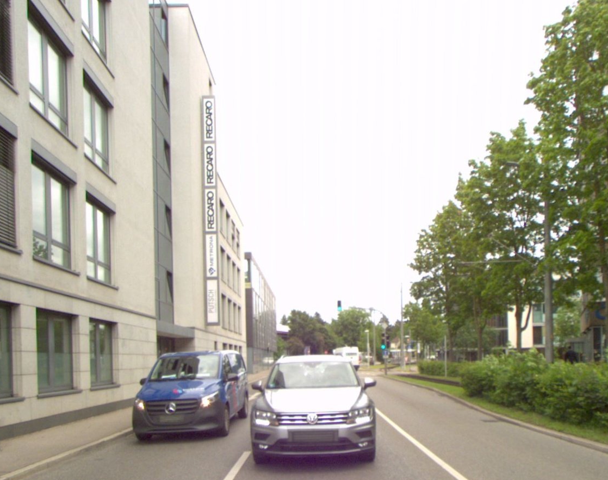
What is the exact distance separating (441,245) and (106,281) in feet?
89.7

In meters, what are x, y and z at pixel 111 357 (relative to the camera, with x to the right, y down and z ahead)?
(-6.09, 3.70, 15.28)

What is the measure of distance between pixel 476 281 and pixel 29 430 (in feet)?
98.0

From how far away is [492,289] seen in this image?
94.4 ft

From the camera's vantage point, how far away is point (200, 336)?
88.4 feet

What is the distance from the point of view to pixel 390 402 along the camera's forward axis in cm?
1790

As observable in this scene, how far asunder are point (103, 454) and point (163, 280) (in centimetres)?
1845

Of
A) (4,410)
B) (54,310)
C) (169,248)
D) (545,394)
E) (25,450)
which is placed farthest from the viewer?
(169,248)

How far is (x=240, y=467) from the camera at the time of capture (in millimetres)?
7280

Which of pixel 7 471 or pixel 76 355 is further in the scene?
pixel 76 355

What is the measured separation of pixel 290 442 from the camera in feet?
20.1

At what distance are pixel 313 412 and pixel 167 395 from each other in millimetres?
4342

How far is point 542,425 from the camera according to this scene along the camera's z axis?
419 inches

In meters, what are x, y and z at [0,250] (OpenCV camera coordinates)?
(-6.14, 0.27, 10.32)

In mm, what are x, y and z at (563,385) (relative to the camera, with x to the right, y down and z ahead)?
(5576, 3085, 10138)

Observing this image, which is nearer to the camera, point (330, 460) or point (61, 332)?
point (330, 460)

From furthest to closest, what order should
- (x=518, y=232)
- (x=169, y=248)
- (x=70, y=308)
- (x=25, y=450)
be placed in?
(x=169, y=248), (x=518, y=232), (x=70, y=308), (x=25, y=450)

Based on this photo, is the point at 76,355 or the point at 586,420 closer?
the point at 586,420

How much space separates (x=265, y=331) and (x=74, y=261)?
5427 cm

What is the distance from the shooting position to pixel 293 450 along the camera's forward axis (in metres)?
6.26

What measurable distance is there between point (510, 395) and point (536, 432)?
325 cm

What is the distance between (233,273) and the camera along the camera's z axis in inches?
1593

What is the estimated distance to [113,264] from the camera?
1614cm
